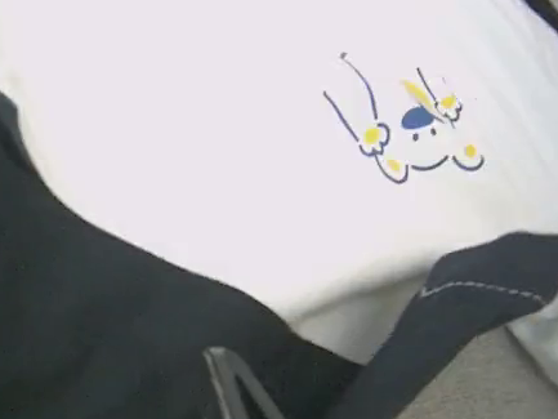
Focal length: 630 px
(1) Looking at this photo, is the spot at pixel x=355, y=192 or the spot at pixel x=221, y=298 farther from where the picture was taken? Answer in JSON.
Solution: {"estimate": "spot at pixel x=355, y=192"}
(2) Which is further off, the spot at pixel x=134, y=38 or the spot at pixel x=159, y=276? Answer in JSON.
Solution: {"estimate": "spot at pixel x=134, y=38"}
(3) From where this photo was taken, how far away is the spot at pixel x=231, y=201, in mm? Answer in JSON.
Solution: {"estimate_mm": 191}
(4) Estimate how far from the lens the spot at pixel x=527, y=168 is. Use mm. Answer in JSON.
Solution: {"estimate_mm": 321}
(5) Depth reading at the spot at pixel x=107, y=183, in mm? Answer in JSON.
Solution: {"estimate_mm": 163}
